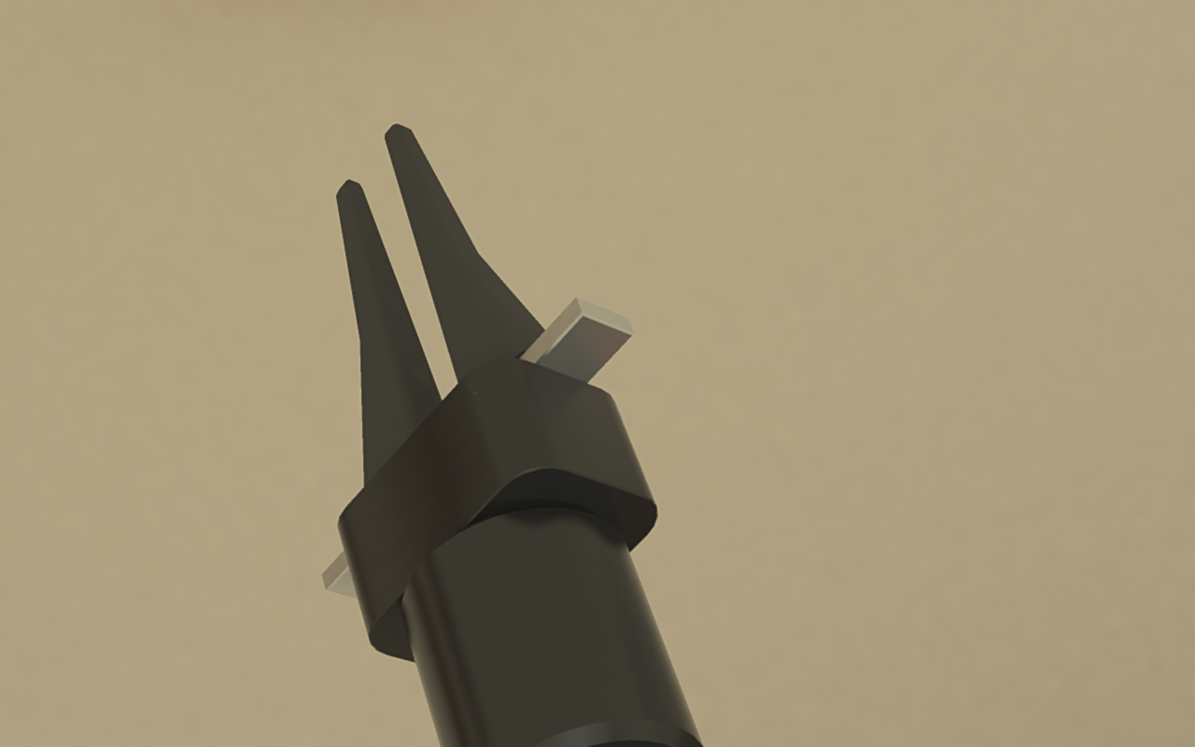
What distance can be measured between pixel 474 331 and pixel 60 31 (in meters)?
1.323

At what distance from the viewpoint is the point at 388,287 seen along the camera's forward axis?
629 millimetres

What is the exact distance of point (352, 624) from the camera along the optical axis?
1.580 meters

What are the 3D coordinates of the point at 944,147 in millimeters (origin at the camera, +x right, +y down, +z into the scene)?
(270, -176, 1905)

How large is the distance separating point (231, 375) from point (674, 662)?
36.2cm

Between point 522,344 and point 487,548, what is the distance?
0.058 metres

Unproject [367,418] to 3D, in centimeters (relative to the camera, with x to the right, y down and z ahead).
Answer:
(-5.7, 1.1, 60.6)

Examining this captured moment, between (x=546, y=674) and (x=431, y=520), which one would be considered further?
(x=431, y=520)

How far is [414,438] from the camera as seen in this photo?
0.562 meters

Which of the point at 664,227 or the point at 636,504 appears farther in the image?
the point at 664,227

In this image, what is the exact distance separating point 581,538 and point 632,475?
0.081 ft

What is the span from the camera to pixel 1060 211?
1886 mm

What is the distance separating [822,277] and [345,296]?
0.354 m

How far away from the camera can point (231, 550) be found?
1.597 metres

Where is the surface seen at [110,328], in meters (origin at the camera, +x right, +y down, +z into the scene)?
(-0.334, -0.031, 1.682)

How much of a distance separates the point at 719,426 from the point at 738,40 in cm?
37.2

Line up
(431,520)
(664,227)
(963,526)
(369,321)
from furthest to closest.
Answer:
1. (664,227)
2. (963,526)
3. (369,321)
4. (431,520)

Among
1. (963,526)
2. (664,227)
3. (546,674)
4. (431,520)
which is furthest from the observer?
(664,227)

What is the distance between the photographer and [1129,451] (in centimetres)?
176.3

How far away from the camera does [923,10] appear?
198.8 centimetres

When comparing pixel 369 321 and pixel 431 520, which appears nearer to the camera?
pixel 431 520

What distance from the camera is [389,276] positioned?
63.3cm

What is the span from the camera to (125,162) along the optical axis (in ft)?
5.796
